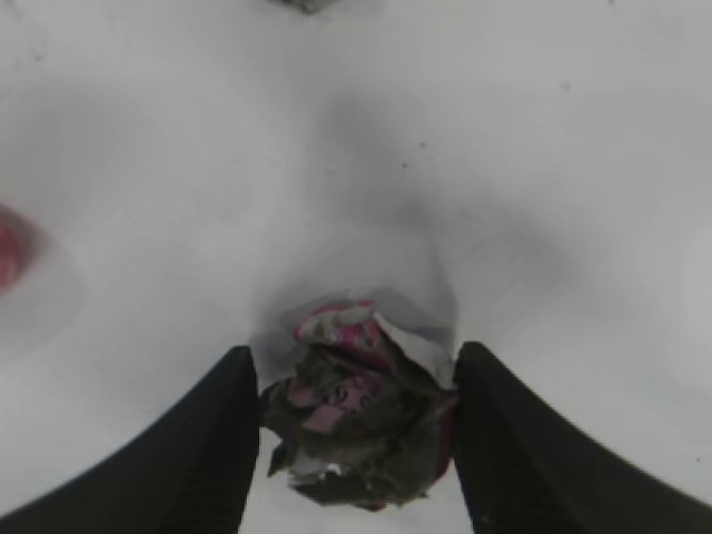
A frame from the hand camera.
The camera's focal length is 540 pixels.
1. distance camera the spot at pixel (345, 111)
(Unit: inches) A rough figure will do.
4 inches
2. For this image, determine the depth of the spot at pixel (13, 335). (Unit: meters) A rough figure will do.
0.12 meters
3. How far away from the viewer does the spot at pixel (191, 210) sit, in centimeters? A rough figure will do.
12 centimeters
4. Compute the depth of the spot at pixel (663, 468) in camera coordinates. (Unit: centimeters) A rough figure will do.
15 centimeters
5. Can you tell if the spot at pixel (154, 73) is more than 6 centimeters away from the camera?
yes
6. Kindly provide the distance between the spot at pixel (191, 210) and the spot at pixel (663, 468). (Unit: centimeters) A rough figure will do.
14 centimeters
